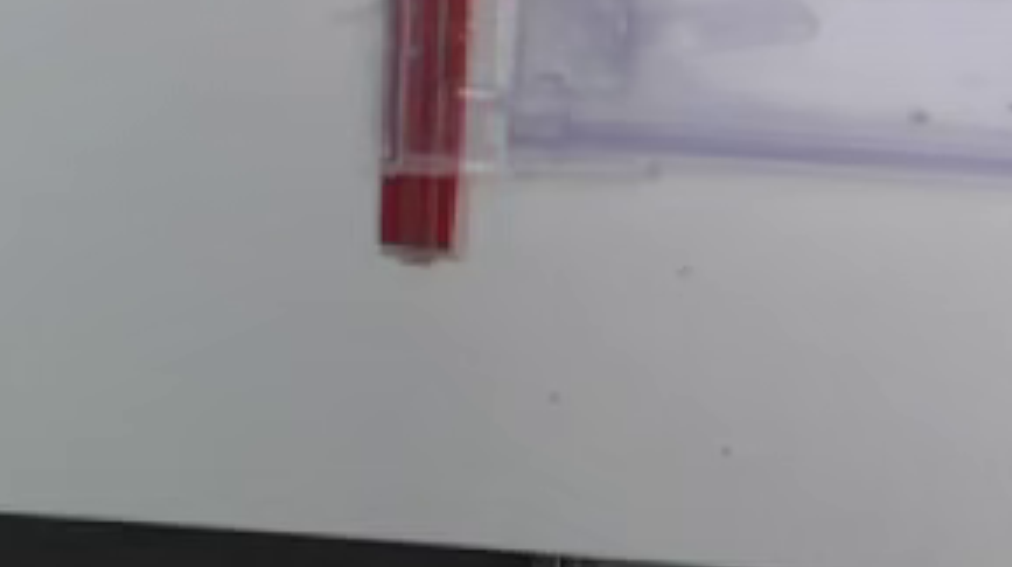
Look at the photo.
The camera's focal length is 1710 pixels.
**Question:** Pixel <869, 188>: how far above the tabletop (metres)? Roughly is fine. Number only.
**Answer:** 0.00

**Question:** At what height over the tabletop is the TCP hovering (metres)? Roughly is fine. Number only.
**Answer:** 0.11

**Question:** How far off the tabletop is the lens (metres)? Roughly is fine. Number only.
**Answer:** 0.22

